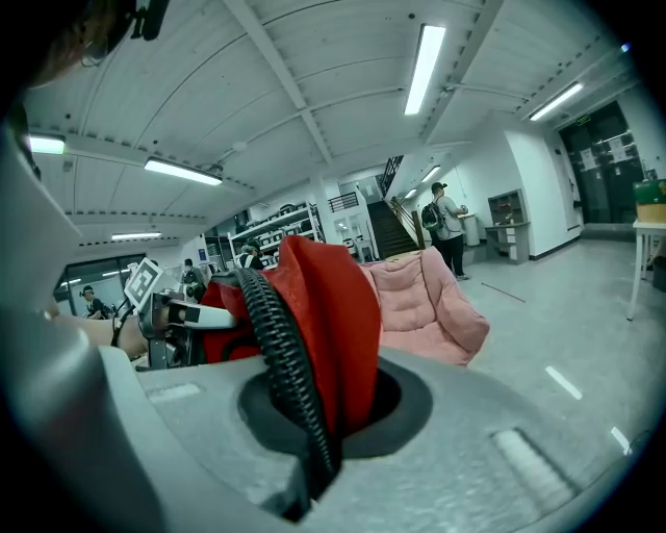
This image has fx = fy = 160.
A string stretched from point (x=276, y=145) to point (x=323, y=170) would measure 1.17 m.
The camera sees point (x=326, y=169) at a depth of 3.06 m.
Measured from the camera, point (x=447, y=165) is 3.55 m away.
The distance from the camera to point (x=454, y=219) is 2.28 m.
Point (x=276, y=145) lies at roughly 2.14 m from the camera.
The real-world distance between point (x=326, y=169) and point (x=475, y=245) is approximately 3.97 m.
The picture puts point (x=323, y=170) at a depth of 3.07 m.
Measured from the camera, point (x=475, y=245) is 3.16 m away.
